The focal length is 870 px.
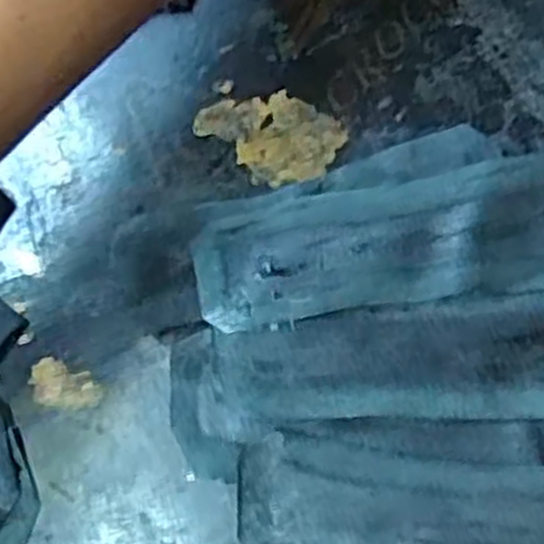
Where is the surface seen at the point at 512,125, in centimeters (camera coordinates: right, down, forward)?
(9.5, -5.7, 34.7)

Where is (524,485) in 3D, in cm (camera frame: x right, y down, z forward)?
(8.6, 7.2, 28.8)

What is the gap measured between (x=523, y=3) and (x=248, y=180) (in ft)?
0.432

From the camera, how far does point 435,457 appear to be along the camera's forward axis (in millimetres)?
295

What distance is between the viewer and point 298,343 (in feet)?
1.007

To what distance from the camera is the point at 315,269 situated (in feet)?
1.034

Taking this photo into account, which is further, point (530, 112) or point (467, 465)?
point (530, 112)

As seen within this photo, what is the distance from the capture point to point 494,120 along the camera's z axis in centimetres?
34.9

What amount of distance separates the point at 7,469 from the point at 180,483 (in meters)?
0.068

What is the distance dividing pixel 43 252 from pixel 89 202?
0.028 metres

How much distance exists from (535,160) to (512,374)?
3.07 inches

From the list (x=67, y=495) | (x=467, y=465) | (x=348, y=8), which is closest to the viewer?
(x=467, y=465)

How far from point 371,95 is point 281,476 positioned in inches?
6.27

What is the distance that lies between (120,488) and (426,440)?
12.0cm

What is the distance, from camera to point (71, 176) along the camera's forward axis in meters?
0.370

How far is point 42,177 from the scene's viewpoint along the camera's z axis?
1.221ft

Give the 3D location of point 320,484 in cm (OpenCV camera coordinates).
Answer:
(1.7, 7.4, 29.8)

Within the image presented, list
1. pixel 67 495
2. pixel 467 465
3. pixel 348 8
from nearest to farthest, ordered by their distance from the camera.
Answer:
pixel 467 465 → pixel 67 495 → pixel 348 8

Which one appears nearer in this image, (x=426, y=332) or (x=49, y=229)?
(x=426, y=332)

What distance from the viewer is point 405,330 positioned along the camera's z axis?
11.98 inches

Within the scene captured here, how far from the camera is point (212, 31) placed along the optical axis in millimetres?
378

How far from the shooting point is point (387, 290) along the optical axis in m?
0.308

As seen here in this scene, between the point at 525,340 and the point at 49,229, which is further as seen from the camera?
the point at 49,229
